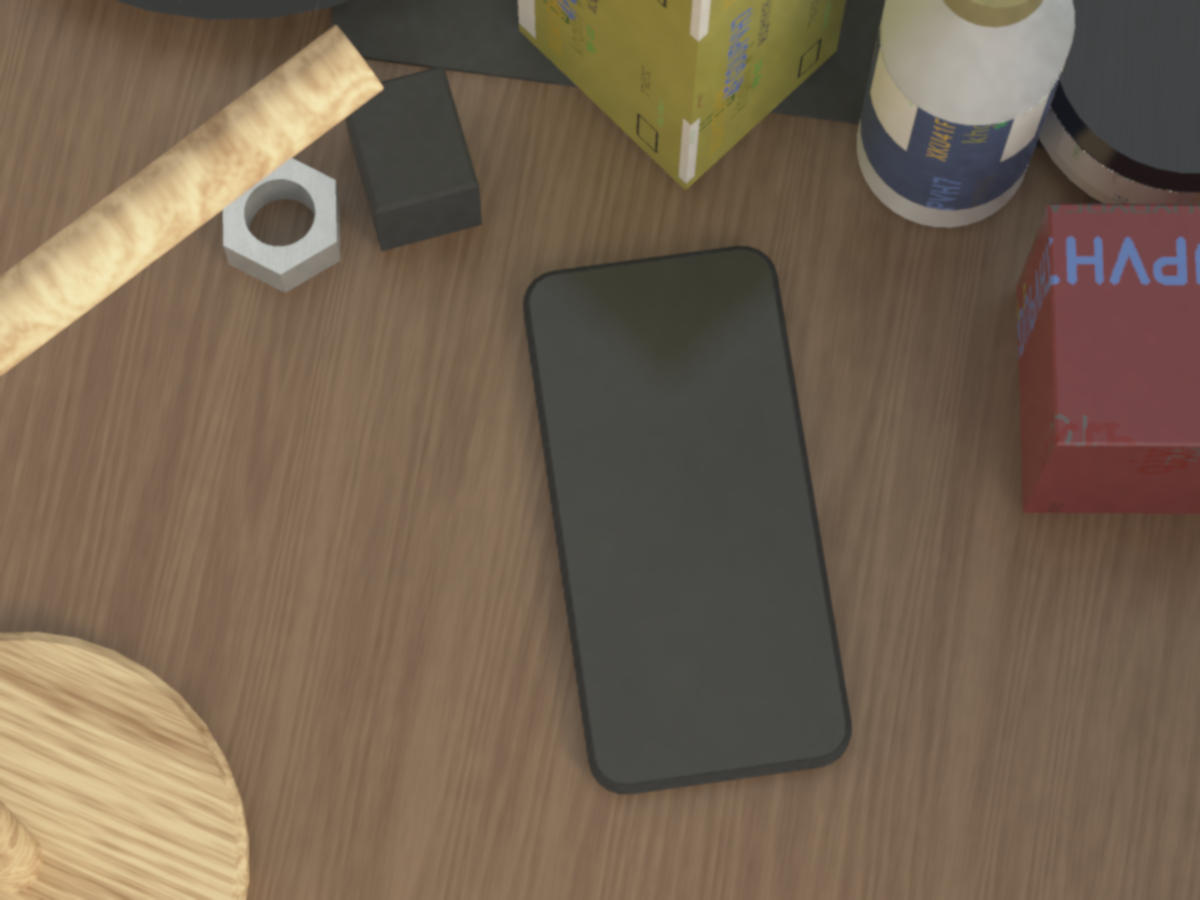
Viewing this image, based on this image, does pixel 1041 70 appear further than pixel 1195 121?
No

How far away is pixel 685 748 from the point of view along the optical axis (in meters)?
0.971

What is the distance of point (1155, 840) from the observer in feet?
3.192

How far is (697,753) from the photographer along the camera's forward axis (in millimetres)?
970

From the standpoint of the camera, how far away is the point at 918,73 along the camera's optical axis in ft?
3.033

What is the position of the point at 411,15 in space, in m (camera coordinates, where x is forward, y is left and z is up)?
(1.035, 0.055, 0.127)

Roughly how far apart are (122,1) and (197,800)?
0.233 m

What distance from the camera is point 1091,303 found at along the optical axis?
3.077 ft

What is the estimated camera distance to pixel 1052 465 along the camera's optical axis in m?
0.947

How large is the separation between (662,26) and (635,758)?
0.201m

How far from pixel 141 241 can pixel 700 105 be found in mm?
366

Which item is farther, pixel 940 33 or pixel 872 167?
pixel 872 167

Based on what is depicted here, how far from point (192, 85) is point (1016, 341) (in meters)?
0.251

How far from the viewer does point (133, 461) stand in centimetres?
100.0

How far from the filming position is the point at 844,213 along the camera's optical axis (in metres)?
1.021

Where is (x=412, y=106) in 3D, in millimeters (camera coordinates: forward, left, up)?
(992, 53, 97)
